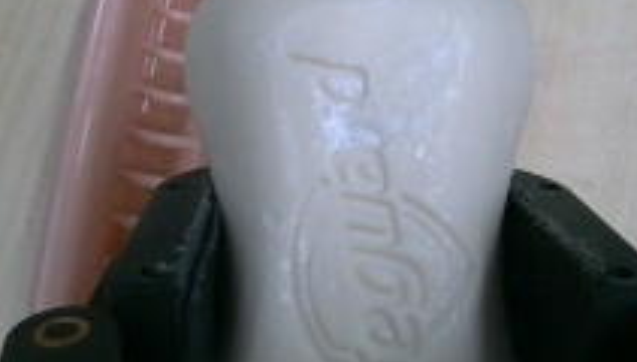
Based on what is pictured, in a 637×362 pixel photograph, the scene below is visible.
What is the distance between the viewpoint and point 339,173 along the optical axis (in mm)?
74

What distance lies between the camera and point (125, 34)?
14.1 centimetres

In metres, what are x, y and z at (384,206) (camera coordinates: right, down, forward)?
(0.007, 0.003, 0.074)

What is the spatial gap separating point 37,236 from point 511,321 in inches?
4.81

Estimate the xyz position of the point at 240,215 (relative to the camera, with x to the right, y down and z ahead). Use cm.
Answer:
(-0.9, 0.4, 7.7)

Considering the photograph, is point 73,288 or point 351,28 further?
point 73,288

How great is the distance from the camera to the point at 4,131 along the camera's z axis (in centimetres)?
16.4

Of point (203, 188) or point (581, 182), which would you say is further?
point (581, 182)

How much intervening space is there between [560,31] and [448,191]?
4.51 inches

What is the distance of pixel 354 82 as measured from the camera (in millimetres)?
76

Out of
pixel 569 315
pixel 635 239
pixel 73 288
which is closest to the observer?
pixel 569 315

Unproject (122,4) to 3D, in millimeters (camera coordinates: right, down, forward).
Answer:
(-42, -38, 138)

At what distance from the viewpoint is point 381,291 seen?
0.072 meters

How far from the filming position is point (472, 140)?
0.254 ft

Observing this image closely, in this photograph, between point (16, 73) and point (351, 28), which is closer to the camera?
point (351, 28)

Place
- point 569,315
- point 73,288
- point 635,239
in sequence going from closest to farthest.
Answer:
point 569,315, point 73,288, point 635,239

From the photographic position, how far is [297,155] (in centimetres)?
7.4

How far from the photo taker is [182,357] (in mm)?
68

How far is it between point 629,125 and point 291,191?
127mm

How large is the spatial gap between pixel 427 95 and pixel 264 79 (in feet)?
0.062

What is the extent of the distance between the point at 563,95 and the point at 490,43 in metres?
0.100

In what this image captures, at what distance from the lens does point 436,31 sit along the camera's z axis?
3.05 inches
